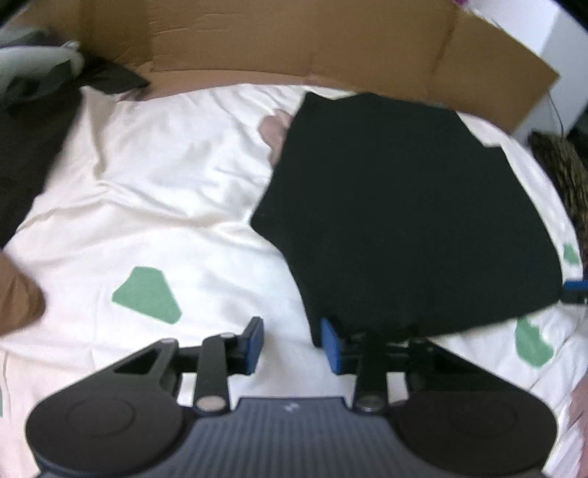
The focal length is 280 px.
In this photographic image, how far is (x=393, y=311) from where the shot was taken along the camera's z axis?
0.157 m

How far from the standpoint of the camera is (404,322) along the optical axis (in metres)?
0.154

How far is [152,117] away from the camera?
0.250m

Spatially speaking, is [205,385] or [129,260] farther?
[129,260]

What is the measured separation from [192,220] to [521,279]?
11.54 inches

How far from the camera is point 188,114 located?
0.854 ft

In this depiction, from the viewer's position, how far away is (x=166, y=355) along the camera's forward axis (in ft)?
0.253

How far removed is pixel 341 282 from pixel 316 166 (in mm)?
96

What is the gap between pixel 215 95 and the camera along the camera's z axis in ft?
0.942

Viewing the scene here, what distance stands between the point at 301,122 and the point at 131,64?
0.407 metres

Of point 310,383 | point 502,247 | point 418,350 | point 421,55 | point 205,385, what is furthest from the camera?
point 421,55

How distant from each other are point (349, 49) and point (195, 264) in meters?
0.403

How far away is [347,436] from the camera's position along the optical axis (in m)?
0.045

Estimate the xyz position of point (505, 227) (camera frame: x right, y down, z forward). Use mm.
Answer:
(208, -24, 204)

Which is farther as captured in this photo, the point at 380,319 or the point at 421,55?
the point at 421,55

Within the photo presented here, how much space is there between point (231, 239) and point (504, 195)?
291mm

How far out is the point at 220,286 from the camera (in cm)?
16.9

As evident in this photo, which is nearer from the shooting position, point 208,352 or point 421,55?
point 208,352

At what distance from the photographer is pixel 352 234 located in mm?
177

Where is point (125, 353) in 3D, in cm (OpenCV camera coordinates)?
(-10.4, 6.3, 13.3)

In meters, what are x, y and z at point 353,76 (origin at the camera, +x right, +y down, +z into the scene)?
(0.100, -0.297, 0.378)

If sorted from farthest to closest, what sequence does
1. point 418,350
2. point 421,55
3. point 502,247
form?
point 421,55
point 502,247
point 418,350

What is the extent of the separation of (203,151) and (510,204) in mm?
330
